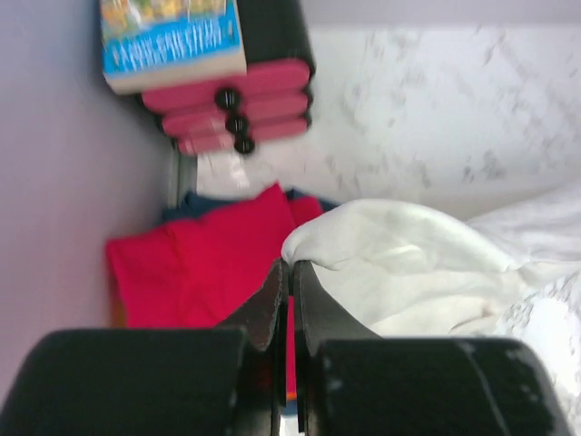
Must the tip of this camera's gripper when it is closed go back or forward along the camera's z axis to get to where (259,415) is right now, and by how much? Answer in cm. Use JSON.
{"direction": "back", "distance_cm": 9.4}

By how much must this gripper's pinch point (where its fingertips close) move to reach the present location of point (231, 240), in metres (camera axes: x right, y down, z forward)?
(-0.069, 0.005, 0.248)

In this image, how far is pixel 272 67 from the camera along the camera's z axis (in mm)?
360

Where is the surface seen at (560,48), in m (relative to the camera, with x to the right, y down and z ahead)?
(0.424, -0.273, 0.564)

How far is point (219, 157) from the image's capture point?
1.727ft

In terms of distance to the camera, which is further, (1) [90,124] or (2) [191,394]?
(1) [90,124]

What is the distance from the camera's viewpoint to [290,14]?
374 millimetres

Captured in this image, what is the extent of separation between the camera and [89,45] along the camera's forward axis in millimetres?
341

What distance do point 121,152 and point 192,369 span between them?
423 mm

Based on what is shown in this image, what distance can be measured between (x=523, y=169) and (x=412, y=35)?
0.891 feet

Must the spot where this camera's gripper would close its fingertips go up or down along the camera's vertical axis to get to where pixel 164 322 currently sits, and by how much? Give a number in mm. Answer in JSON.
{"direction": "down", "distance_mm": 90}

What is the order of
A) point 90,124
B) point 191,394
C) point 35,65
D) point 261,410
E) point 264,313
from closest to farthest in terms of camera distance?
point 191,394
point 261,410
point 264,313
point 35,65
point 90,124

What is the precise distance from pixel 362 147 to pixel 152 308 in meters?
0.356

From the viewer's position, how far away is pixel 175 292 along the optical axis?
39.1 cm

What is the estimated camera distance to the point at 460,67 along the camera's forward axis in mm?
558

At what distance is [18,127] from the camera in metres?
0.253

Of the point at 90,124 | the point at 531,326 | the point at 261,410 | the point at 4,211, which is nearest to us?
the point at 261,410

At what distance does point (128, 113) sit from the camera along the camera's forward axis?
419 mm

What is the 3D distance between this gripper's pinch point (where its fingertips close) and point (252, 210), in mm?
250

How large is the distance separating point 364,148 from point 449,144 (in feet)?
0.420

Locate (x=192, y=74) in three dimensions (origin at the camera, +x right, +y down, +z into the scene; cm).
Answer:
(-9.9, -13.7, 33.7)

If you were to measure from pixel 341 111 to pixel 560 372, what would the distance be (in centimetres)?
46.3

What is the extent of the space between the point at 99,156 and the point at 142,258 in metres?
0.112

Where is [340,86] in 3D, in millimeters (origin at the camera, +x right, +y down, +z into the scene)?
(70, -205, 551)

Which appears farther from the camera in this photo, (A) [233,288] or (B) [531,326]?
(B) [531,326]

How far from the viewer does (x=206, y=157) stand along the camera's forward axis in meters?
0.526

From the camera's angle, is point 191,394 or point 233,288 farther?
point 233,288
